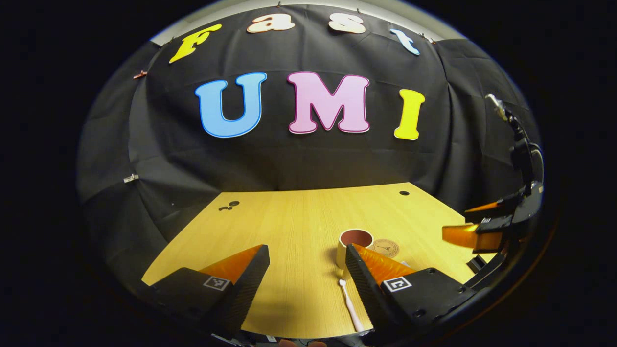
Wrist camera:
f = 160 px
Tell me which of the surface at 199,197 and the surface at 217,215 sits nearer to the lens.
The surface at 217,215
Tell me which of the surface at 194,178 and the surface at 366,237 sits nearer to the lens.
The surface at 366,237
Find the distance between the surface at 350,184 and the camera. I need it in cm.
76.9 cm
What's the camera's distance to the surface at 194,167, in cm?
62.3 cm
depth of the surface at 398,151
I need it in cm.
70.9 cm
